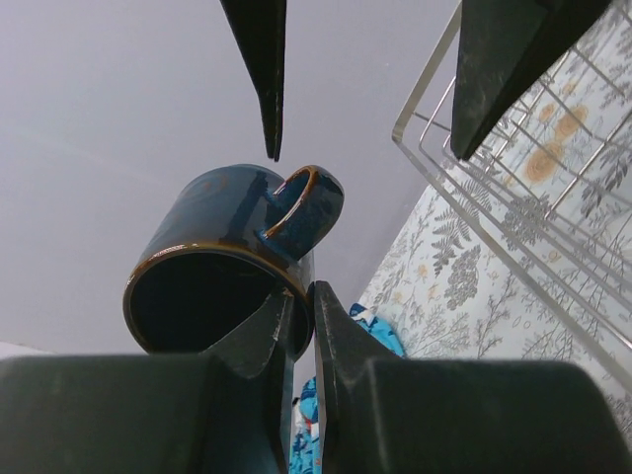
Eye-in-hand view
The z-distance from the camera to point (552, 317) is 11.9in.
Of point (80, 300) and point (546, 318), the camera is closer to point (546, 318).
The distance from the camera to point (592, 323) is 10.7in.
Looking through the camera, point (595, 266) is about 11.1in away.
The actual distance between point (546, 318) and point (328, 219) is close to 10.7in.
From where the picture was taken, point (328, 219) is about 4.8in away.
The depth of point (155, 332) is 5.5in.
